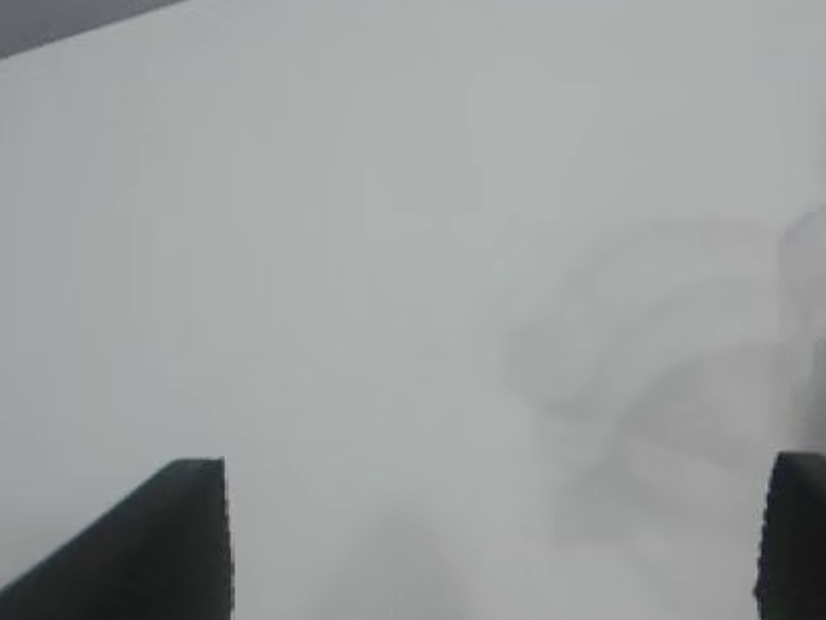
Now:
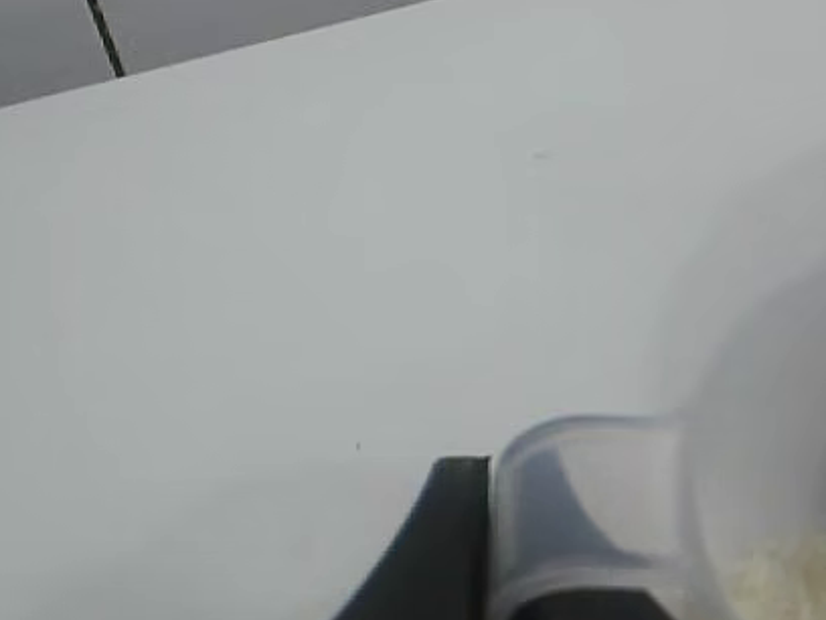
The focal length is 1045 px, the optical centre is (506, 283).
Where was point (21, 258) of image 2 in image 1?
[319, 61]
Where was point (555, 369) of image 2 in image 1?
[736, 120]
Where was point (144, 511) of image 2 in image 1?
[422, 225]
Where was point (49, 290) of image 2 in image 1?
[342, 82]
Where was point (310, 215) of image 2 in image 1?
[538, 17]
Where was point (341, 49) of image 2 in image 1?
out of view
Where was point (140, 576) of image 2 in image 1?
[422, 264]
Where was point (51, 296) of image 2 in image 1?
[343, 86]
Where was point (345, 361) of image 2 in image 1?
[566, 122]
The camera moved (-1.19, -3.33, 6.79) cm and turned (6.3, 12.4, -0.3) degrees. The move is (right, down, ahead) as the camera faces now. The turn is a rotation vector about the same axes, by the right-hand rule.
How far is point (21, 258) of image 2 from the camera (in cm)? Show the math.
Same point in image 1: (319, 61)
Lens distortion: small
Without the rotation = (319, 61) rotated by (-6.3, -12.4, 0.3) degrees = (79, 167)
Parallax in y = 167 − 258 = -91 px
Pixels from centre = 167 − 283 = -116 px
Depth = (focal length × move down − pixels from centre × move ahead) ÷ parallax = (1045 × (-3.33) − (-116) × 6.79) ÷ (-91) = (-3479.85 − (-787.64)) ÷ (-91) = -2692.21 ÷ (-91) = 29.6 cm
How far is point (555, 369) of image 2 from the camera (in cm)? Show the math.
Same point in image 1: (736, 120)
Lens distortion: small
Without the rotation = (736, 120) rotated by (-6.3, -12.4, 0.3) degrees = (505, 240)
Parallax in y = 240 − 369 = -129 px
Pixels from centre = 240 − 283 = -43 px
Depth = (focal length × move down − pixels from centre × move ahead) ÷ parallax = (1045 × (-3.33) − (-43) × 6.79) ÷ (-129) = (-3479.85 − (-291.97)) ÷ (-129) = -3187.88 ÷ (-129) = 24.7 cm
